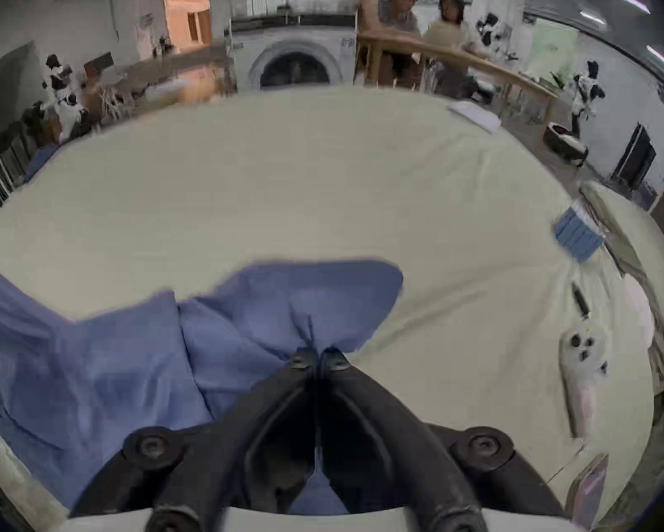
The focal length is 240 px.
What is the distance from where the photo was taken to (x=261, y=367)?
13.9 cm

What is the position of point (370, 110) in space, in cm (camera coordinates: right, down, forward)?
(9.4, -35.4, 46.4)

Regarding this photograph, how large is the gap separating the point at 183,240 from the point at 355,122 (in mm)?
379

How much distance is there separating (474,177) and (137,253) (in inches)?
19.23

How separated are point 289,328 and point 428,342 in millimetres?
115

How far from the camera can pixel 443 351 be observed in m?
0.18

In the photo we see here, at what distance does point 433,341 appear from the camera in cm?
18.5

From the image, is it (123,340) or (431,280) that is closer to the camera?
(123,340)

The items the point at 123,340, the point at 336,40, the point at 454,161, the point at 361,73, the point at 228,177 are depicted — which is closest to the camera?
the point at 123,340

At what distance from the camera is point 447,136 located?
414 millimetres

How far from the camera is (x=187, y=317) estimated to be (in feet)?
0.49

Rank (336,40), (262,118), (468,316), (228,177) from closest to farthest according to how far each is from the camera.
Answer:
1. (468,316)
2. (228,177)
3. (262,118)
4. (336,40)

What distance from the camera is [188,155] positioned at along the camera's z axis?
0.33 metres

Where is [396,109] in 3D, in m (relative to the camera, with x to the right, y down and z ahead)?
(0.164, -0.375, 0.481)

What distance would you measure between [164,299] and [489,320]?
28.6 centimetres

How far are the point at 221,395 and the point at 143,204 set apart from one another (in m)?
0.29

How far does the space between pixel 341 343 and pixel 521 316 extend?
0.20 metres

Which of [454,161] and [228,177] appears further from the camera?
[454,161]

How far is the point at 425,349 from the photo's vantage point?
0.593ft

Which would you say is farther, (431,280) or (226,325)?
(431,280)

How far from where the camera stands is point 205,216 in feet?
0.81

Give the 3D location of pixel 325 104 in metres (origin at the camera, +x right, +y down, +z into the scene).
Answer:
(-0.011, -0.377, 0.474)

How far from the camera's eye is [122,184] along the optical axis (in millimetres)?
283
